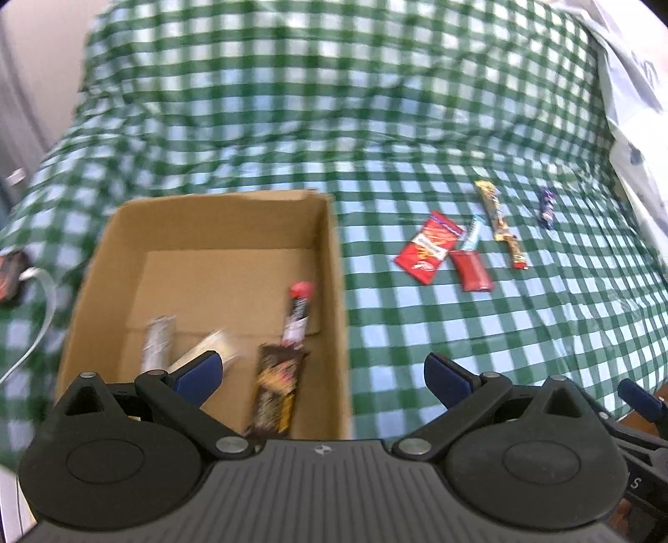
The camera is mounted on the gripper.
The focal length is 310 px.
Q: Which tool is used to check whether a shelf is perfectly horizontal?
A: A spirit level
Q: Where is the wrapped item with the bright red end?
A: It is inside the open brown box.
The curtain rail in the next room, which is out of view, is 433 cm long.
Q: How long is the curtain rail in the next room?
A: 433 cm
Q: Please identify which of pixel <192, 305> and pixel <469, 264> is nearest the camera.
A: Pixel <192, 305>.
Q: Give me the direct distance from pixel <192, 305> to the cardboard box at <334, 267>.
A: 20.3 centimeters.
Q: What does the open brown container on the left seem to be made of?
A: Cardboard
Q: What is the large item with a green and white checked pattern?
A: It is a cloth spread out under the other things.
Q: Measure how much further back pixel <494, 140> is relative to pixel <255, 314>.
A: 21.1 centimeters.
